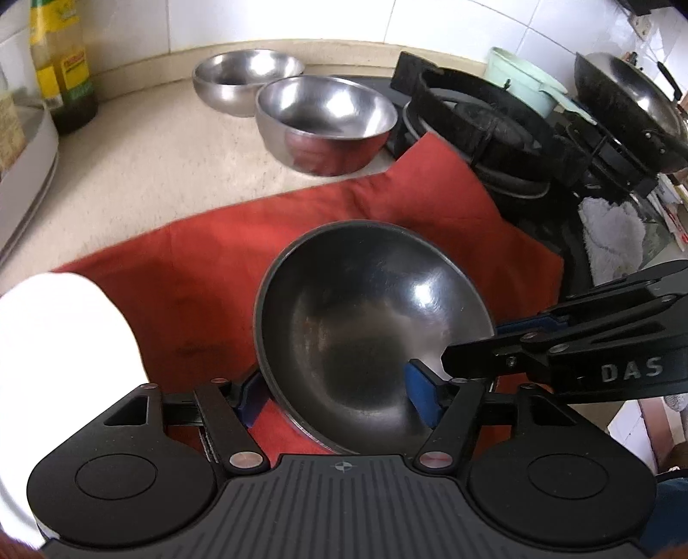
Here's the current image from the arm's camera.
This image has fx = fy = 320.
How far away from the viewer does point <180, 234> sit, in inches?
Point <180, 234> sits 7.7 inches from the camera.
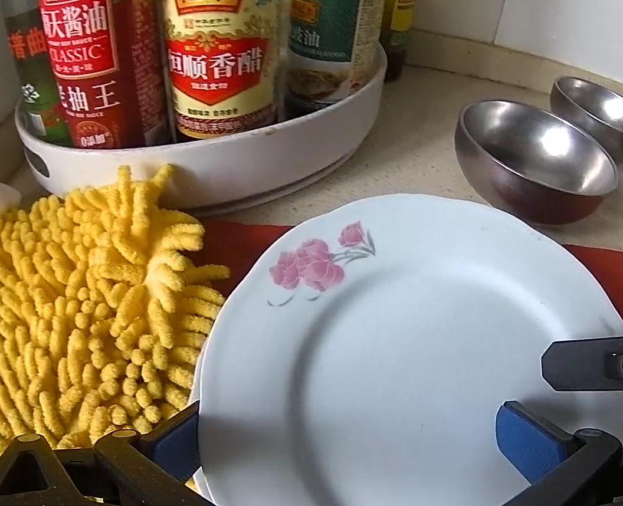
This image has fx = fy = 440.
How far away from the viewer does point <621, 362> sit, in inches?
Point <621, 362> sits 4.4 inches from the camera.
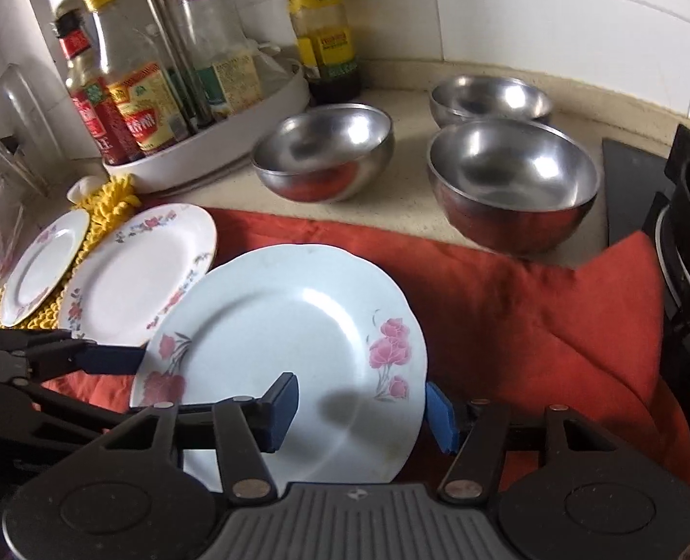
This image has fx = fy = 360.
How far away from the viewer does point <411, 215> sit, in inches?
Point <411, 215> sits 10.4 inches from the camera.
